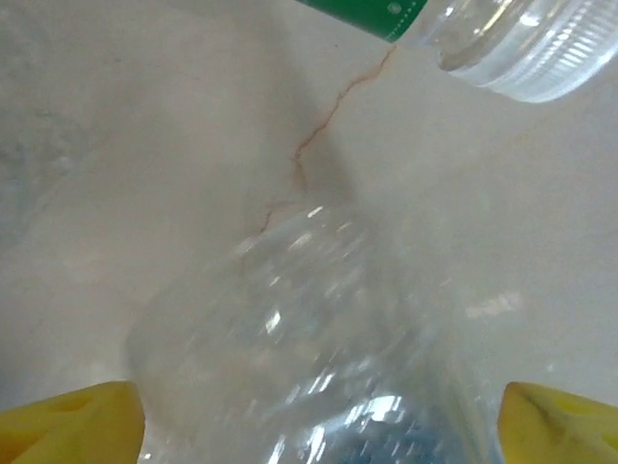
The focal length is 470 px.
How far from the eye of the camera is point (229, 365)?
135 mm

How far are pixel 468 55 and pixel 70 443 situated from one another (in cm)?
8.6

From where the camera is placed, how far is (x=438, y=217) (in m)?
0.12

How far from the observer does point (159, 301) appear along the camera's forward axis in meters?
0.13

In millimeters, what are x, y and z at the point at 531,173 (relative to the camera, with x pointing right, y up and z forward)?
(53, 14, 111)

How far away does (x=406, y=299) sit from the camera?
0.12 metres

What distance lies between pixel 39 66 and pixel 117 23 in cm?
2.3

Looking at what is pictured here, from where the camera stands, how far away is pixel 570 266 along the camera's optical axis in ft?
0.38

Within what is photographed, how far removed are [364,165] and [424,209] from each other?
1.8 cm

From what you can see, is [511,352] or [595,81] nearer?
[595,81]

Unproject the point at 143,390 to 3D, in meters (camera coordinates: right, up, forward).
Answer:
(-0.050, -0.048, 0.141)

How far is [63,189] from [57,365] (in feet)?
0.18

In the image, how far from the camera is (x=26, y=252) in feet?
0.42

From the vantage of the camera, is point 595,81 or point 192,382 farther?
point 192,382

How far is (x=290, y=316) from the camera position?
128mm

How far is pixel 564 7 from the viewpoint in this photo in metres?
0.07
